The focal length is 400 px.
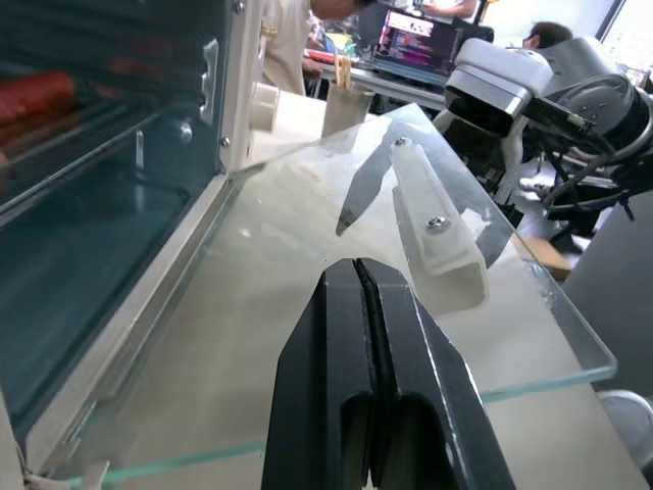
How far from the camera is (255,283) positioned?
0.909ft

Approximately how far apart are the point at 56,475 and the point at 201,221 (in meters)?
0.185

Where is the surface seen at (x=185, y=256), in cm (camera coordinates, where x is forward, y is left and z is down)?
(26.3, 9.2, 0.7)

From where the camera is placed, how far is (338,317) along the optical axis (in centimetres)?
6.9

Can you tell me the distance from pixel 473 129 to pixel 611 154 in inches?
5.45

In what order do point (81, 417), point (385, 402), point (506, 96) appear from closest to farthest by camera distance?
point (385, 402) < point (81, 417) < point (506, 96)

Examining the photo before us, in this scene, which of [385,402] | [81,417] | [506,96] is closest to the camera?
[385,402]

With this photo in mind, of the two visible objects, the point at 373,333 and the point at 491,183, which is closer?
the point at 373,333

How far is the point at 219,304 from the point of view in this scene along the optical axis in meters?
0.249

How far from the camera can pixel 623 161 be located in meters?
0.328

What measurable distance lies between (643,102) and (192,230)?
0.354 m

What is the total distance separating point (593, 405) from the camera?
0.842ft

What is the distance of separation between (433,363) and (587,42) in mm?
354

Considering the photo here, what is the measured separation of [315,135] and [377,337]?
1.800ft

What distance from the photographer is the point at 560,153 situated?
1.022 feet

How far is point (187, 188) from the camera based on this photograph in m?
0.332

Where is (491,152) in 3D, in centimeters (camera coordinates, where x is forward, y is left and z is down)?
(27.3, -11.3, -6.4)

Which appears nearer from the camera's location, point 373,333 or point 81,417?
point 373,333

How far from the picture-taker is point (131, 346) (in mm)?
195

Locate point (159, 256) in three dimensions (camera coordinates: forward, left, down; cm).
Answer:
(24.5, 10.1, 0.6)

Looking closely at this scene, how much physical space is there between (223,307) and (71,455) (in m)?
0.112

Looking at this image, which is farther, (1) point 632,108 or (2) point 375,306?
(1) point 632,108

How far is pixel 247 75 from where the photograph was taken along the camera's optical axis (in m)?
0.295
